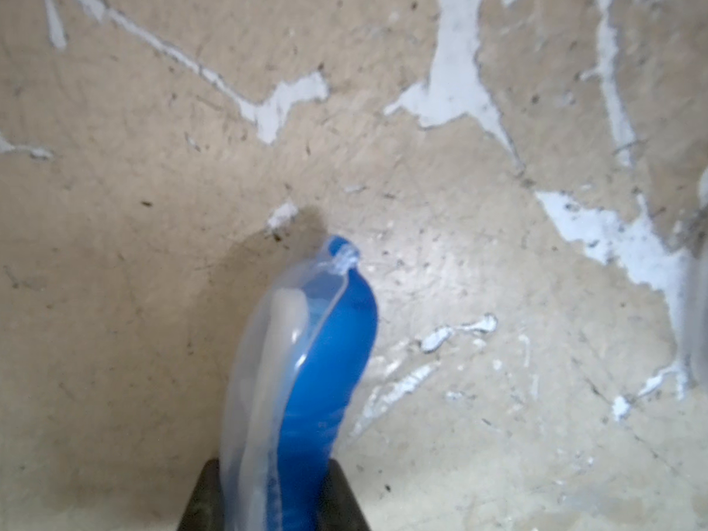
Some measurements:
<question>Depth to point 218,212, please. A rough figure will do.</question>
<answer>Around 7 centimetres.</answer>
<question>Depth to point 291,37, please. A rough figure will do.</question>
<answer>Around 7 centimetres.</answer>
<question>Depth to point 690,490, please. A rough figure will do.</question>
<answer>Around 14 centimetres.</answer>
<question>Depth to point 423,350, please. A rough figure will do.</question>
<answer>Around 10 centimetres.</answer>
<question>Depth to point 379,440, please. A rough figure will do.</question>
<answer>Around 10 centimetres.</answer>
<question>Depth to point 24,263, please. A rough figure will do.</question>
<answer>Around 7 centimetres.</answer>
